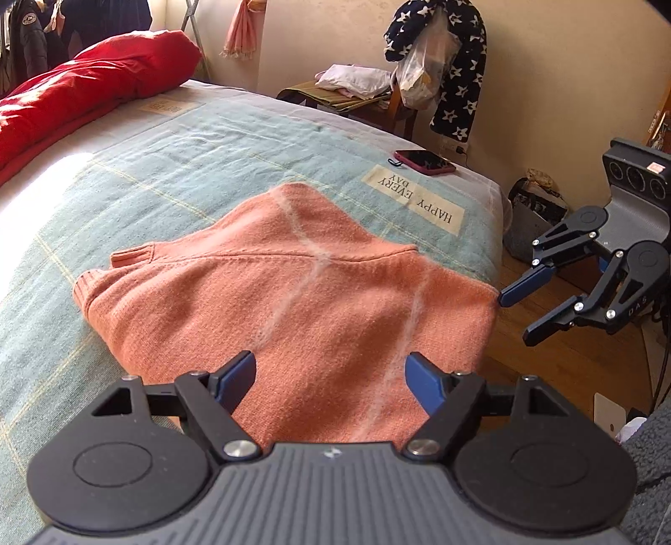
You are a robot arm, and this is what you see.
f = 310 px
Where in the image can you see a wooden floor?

(558,361)

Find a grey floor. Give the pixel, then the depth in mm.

The camera can't see the grey floor from here.

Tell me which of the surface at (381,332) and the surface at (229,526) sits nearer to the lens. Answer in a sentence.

The surface at (229,526) is nearer.

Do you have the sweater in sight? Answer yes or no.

yes

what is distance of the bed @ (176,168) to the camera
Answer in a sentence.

The camera is 356 millimeters from the bed @ (176,168).

